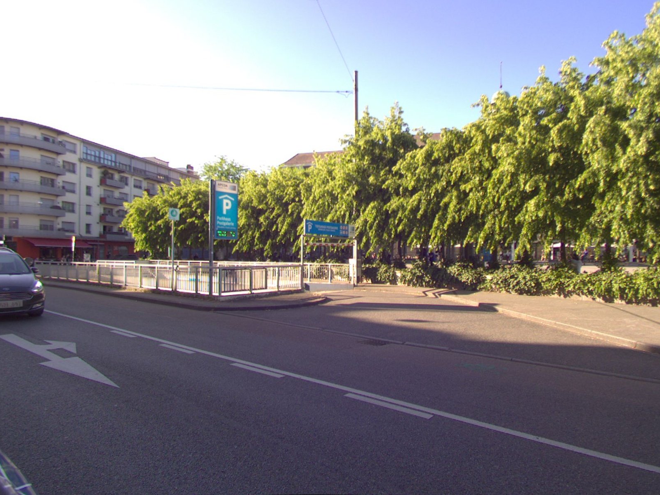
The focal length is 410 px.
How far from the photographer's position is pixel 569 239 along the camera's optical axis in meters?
14.1

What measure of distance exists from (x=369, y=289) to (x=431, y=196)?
483 cm

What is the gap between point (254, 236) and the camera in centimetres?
2815

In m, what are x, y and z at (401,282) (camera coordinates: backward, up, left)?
(-19.30, -1.57, -3.32)

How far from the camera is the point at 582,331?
8.66 metres

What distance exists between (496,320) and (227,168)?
46.7 meters

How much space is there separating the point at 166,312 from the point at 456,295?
9.74 metres

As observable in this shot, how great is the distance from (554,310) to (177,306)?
1091cm

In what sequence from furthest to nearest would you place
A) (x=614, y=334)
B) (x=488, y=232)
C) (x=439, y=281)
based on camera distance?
(x=439, y=281), (x=488, y=232), (x=614, y=334)

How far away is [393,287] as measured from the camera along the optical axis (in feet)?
62.9

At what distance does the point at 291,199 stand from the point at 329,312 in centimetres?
1616

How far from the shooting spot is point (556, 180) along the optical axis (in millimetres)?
13280

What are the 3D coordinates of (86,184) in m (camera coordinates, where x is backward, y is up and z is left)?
(-60.73, 9.27, 36.62)

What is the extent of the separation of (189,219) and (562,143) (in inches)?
1073

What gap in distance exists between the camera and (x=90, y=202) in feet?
202

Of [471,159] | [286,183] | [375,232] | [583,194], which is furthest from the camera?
[286,183]

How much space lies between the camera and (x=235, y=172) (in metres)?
53.2

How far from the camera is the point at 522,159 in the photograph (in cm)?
1326

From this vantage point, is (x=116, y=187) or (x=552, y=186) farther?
(x=116, y=187)

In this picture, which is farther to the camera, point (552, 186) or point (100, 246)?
point (100, 246)

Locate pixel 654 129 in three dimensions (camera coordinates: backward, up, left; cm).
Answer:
(-1044, 283, -801)

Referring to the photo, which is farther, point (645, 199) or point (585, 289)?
point (585, 289)

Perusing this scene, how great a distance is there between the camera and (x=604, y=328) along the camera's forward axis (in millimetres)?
8452
